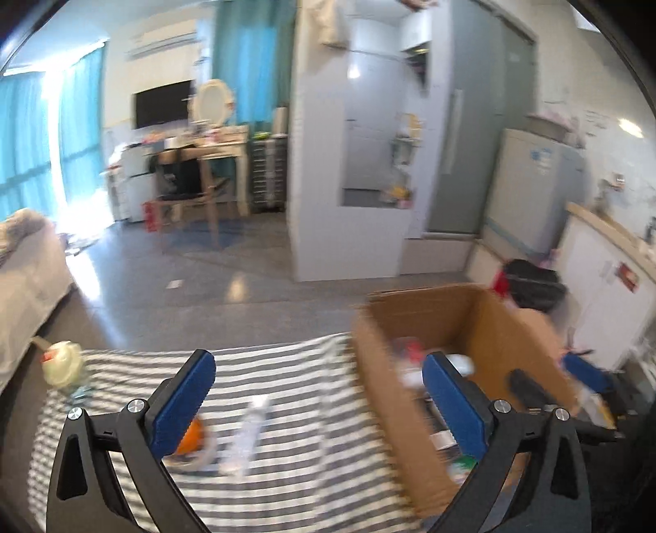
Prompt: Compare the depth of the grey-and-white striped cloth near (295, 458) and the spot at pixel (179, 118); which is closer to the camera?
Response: The grey-and-white striped cloth near (295, 458) is closer to the camera.

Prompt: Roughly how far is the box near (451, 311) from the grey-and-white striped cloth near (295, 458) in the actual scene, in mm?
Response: Roughly 333 mm in a straight line.

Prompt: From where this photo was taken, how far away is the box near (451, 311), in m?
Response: Depth: 0.389 m.

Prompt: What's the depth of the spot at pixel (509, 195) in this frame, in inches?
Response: About 42.8 in from the camera.

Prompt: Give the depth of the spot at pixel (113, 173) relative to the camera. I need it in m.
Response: That's 1.735 m.

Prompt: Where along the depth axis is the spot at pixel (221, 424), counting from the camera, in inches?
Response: Maybe 10.5 in.

